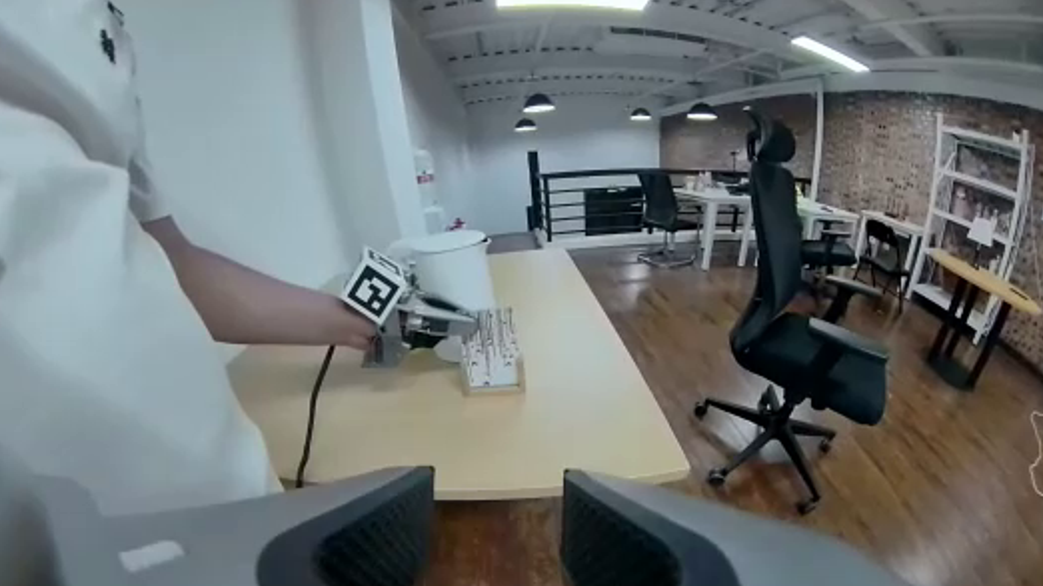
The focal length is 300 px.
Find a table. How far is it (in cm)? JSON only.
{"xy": [554, 415], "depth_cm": 42.3}
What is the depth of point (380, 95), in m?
1.191
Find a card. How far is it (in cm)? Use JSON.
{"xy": [496, 347], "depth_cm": 46.0}
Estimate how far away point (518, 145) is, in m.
4.635
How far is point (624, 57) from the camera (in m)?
3.455
